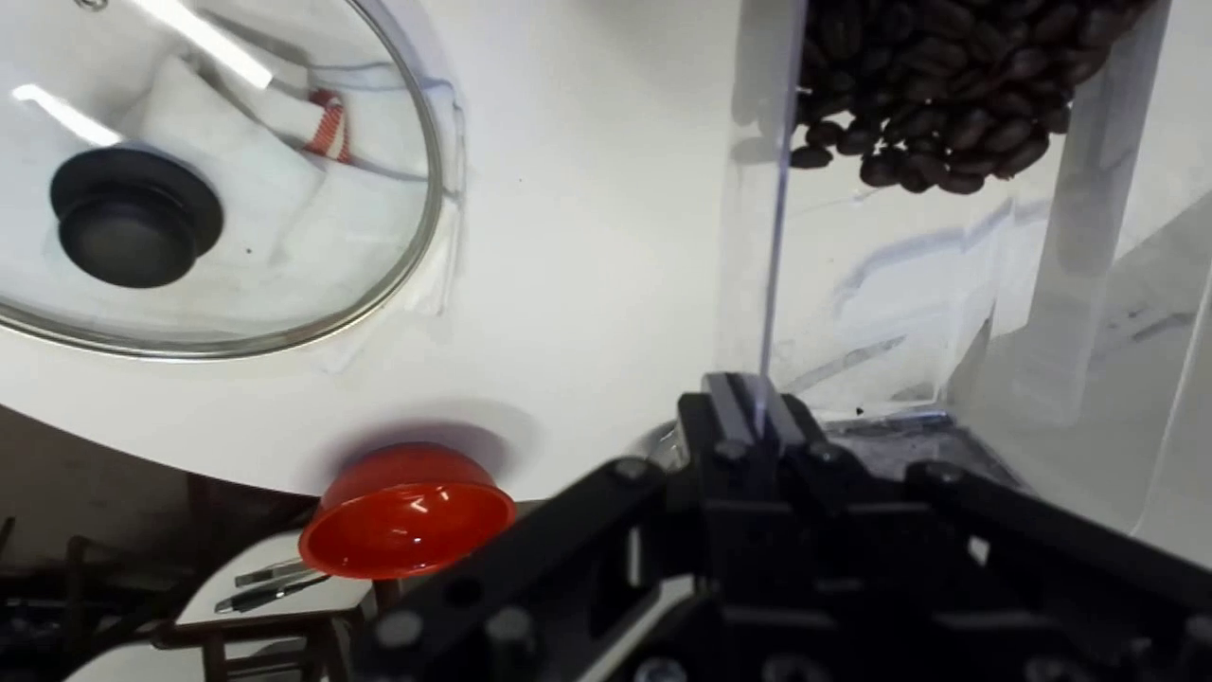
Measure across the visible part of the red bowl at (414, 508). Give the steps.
Real size ≈ 15.8 cm
Edges: (320, 570), (477, 464)
Size in pixels = √((477 - 320)² + (570 - 464)²) = 189 px
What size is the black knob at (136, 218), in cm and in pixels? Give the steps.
Real size ≈ 5.4 cm
Edges: (136, 149), (136, 287)
Size in pixels = 287 - 149 = 138 px
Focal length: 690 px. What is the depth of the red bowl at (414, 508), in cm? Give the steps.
Depth = focal length × real size / size in pixels = 690 × 15.8 / 189 = 57.7 cm
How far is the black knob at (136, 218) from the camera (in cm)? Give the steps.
Depth = focal length × real size / size in pixels = 690 × 5.4 / 138 = 27.0 cm
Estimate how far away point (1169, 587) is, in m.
0.10
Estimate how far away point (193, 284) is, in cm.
33.2
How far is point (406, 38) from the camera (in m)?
0.30
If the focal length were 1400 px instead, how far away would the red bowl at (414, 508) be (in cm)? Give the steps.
Depth = focal length × real size / size in pixels = 1400 × 15.8 / 189 = 117.0 cm
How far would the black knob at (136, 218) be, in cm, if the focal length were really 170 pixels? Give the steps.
Depth = focal length × real size / size in pixels = 170 × 5.4 / 138 = 6.7 cm
